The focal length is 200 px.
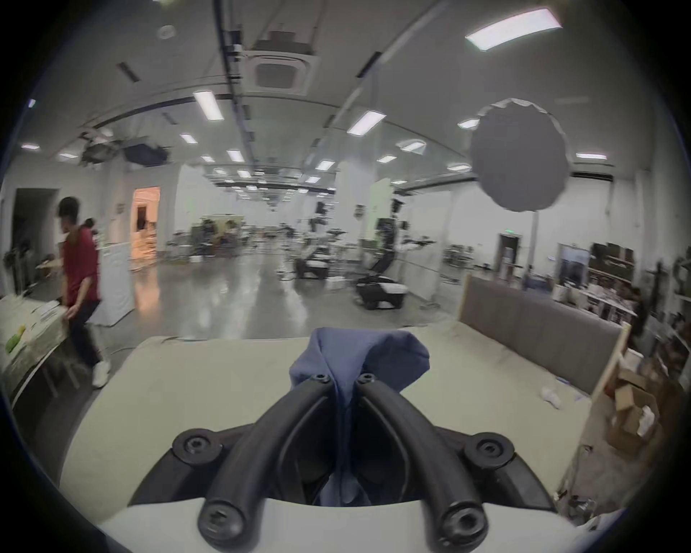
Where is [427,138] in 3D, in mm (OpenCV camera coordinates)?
(3240, -5504, 6463)

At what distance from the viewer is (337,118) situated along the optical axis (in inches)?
177.52

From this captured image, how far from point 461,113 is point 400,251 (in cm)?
553.7

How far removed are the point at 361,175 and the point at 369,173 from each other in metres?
0.26

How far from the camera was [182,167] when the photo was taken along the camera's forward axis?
181.70 inches

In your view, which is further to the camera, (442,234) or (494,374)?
(442,234)

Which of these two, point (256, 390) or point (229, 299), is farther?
point (229, 299)

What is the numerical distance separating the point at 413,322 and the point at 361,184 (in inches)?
196.90

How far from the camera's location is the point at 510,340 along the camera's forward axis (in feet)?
3.03

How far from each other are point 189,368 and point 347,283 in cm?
340.1

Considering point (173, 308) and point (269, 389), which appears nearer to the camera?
point (269, 389)

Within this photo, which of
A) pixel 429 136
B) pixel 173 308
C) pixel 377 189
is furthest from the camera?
pixel 429 136

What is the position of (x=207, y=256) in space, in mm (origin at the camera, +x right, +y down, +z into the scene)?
(-4271, -638, 5394)

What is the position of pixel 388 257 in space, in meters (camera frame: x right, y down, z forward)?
(0.592, -0.276, 2.789)

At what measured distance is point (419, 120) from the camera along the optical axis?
5.27m

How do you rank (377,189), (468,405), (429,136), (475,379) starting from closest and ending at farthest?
(468,405) → (475,379) → (377,189) → (429,136)

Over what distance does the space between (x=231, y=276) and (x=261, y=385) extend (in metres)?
3.86

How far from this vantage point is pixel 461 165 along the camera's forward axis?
7.55 meters

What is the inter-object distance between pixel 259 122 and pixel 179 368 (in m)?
8.23

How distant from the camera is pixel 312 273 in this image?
13.381ft

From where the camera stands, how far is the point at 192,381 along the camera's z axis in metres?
0.55

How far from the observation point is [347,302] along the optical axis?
2998 millimetres

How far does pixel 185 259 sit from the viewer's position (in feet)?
15.22
